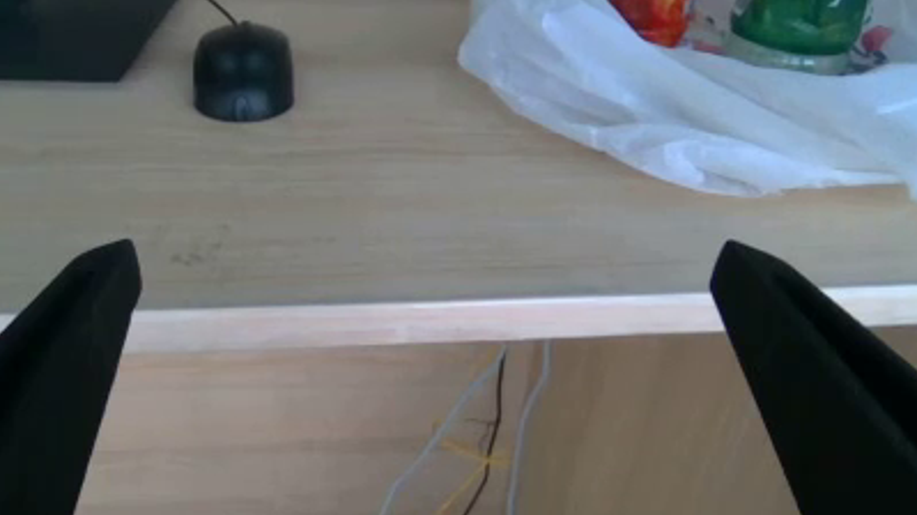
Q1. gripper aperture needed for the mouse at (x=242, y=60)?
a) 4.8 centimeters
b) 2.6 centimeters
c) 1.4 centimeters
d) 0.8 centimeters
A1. a)

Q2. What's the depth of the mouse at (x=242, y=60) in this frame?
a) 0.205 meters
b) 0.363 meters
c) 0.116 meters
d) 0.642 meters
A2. b)

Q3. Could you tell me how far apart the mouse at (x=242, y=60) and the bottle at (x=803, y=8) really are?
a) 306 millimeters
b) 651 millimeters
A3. a)

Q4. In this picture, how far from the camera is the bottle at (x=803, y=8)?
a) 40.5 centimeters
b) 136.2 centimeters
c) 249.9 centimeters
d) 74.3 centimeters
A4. a)

